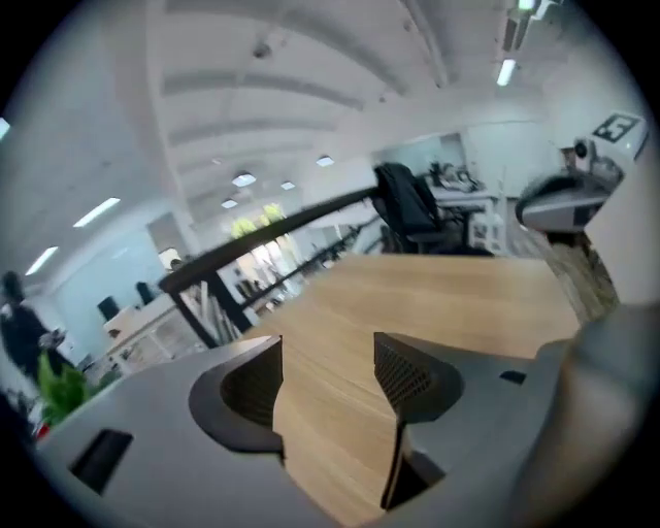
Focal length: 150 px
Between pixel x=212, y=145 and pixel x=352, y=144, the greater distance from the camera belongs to pixel x=352, y=144.
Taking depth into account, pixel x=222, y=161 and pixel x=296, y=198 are 4.7 metres apart.
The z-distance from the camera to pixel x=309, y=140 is 5.6 metres.
